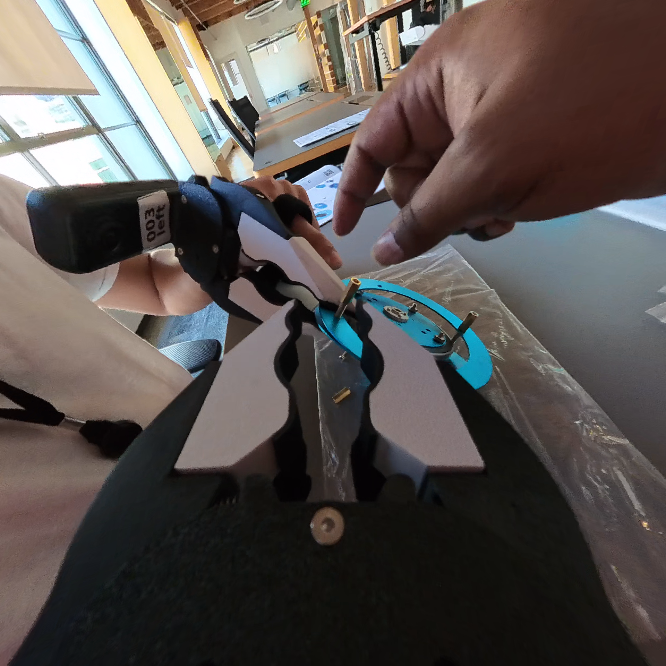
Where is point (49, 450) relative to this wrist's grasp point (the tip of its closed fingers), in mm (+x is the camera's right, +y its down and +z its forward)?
(-223, 108, 68)

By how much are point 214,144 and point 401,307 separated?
18.641ft

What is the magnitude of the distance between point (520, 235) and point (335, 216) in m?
0.241

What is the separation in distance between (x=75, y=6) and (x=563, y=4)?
17.046ft

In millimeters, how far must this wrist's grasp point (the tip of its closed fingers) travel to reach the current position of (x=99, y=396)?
250

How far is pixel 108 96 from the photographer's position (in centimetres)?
323.7

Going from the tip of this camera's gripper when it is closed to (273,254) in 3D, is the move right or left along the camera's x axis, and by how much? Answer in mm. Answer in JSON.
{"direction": "left", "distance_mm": 39}

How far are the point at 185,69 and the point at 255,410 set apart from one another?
624.1 centimetres

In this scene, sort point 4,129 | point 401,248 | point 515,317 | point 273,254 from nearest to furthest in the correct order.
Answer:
point 401,248 < point 273,254 < point 515,317 < point 4,129

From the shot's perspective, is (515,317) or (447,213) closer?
(447,213)

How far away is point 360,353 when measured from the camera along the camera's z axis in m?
0.153

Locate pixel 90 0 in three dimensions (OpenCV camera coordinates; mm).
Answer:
(-2558, -3502, 2946)

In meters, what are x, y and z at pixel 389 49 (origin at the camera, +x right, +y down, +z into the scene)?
(0.748, -3.746, 3.687)

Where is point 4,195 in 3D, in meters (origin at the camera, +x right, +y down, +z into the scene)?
(-0.301, -0.126, 0.255)

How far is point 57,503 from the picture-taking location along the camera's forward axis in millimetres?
213

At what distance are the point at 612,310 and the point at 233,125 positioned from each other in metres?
1.628

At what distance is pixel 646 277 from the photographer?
22.0cm

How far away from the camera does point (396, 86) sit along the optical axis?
0.392ft

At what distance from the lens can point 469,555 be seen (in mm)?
46

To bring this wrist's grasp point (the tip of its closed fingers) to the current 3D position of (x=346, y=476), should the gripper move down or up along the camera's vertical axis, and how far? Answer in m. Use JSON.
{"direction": "down", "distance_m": 0.112}

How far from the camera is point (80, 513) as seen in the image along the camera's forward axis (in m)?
0.224

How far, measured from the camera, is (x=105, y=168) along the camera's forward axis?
109.52 inches

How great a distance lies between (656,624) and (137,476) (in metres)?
0.195

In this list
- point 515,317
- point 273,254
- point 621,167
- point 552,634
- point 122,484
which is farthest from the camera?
point 515,317

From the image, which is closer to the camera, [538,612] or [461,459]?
[538,612]

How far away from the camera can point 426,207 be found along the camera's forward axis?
10.9 cm

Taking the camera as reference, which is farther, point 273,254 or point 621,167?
point 273,254
